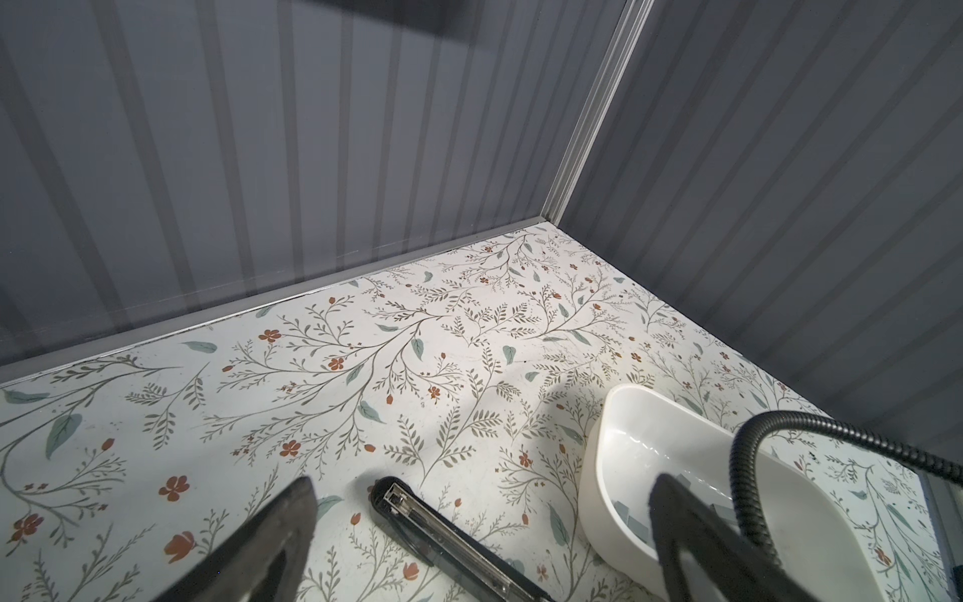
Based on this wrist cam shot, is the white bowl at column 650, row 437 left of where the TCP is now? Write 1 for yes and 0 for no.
0
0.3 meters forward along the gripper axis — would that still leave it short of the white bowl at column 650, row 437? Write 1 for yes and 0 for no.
0
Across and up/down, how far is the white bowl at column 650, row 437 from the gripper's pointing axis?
right: 0.194 meters; down: 0.213 meters
